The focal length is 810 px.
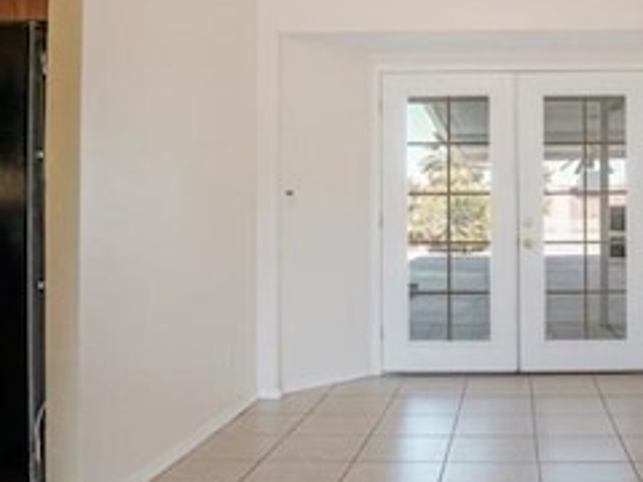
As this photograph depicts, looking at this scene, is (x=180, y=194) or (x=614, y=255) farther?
(x=614, y=255)

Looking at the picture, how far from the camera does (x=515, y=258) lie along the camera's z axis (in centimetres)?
528

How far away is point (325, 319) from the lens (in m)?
5.33

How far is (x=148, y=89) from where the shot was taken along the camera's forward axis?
362 centimetres

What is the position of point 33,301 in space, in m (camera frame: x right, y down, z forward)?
(-0.97, 0.20, 3.24)

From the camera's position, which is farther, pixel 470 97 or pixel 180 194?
pixel 470 97

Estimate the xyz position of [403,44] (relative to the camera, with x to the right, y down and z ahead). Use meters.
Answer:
(0.53, -1.25, 5.10)

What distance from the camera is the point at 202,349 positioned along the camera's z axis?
4.21m

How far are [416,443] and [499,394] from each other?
104 cm

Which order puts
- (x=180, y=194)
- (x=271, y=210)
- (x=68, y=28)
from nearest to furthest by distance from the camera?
(x=68, y=28) → (x=180, y=194) → (x=271, y=210)

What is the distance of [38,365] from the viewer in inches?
128

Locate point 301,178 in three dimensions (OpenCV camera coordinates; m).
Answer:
(-0.09, -0.39, 5.12)

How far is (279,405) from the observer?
4853 mm

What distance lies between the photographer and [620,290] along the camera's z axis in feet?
17.0

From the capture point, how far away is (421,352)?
217 inches

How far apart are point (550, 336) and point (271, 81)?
242 cm

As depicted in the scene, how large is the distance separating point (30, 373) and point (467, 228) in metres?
2.93

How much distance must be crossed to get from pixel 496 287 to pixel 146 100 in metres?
2.70

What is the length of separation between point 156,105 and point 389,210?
2147mm

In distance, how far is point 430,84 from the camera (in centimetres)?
535

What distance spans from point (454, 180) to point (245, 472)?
8.06ft

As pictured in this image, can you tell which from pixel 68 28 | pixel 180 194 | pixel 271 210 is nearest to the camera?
pixel 68 28

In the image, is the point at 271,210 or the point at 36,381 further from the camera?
the point at 271,210
